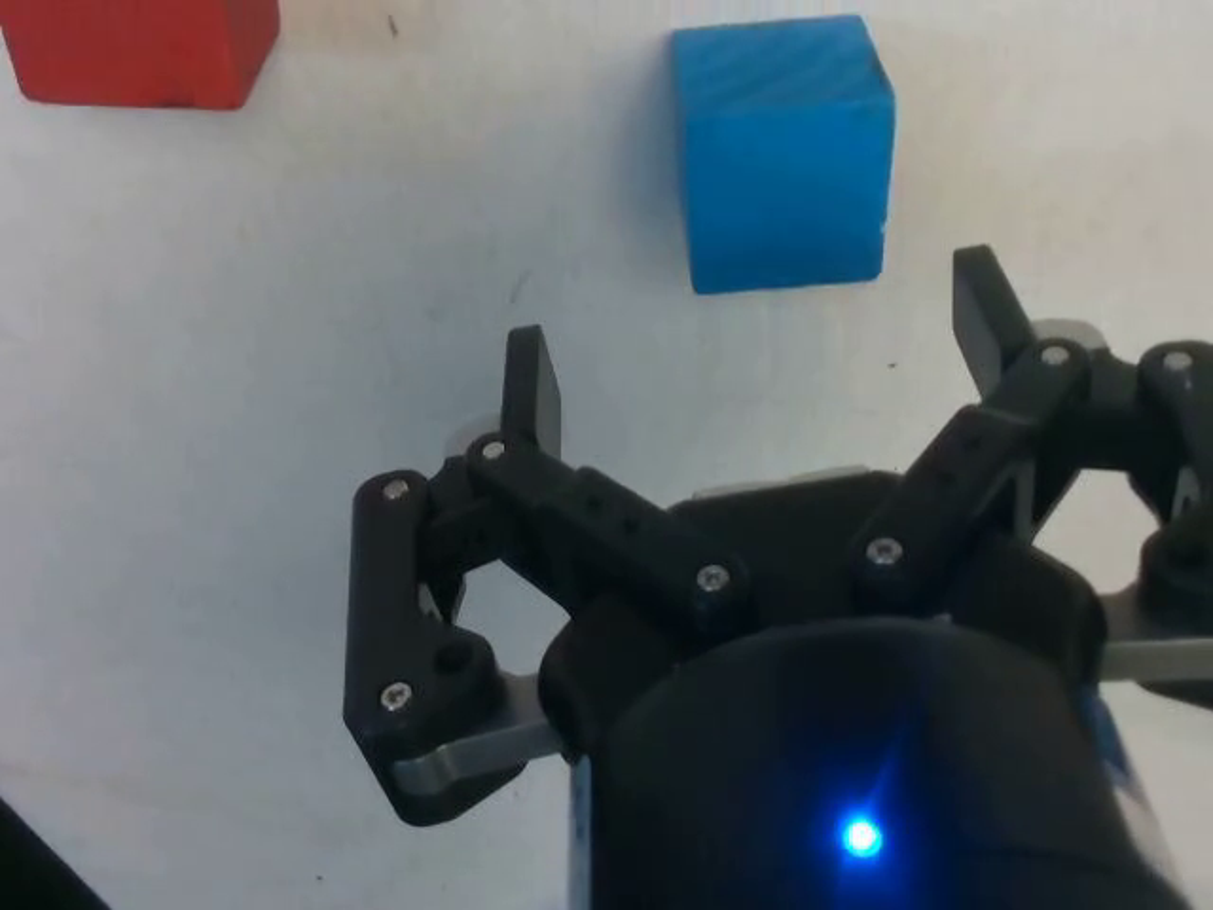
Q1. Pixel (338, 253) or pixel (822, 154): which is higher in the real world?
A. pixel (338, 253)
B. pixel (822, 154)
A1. B

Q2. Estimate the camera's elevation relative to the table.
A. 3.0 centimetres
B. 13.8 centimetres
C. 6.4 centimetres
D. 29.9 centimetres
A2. D

